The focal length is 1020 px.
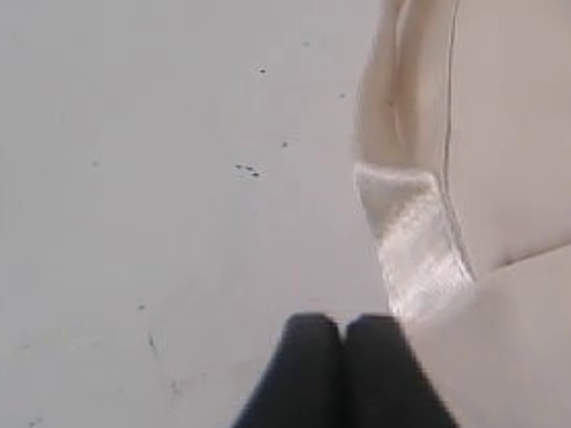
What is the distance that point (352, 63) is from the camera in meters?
0.366

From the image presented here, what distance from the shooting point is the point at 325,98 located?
355mm

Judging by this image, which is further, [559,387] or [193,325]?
[193,325]

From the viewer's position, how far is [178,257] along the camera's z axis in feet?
1.038

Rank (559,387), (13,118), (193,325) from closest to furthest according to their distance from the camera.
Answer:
1. (559,387)
2. (193,325)
3. (13,118)

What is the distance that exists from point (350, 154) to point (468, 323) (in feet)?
0.302

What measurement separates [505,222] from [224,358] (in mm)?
89

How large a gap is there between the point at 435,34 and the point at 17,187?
146mm

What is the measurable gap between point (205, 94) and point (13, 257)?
88 millimetres

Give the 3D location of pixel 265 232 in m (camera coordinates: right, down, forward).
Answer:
(-0.006, 0.006, 0.318)

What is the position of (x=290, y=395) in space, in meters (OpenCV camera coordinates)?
(0.001, 0.017, 0.097)

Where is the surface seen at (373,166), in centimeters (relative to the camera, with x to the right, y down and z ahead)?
(2.6, -1.4, 30.3)

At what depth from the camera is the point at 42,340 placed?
0.994 feet

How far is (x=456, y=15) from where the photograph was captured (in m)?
0.322

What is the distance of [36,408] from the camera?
28.9 cm

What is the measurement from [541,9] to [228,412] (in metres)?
0.144

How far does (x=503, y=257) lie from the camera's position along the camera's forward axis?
256mm

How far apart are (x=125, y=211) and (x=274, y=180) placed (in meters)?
0.049

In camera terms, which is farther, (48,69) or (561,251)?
(48,69)

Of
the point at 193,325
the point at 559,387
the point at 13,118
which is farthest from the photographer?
the point at 13,118

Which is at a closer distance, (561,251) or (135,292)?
(561,251)

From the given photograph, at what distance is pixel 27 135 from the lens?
356 mm

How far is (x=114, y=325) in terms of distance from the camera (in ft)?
0.996
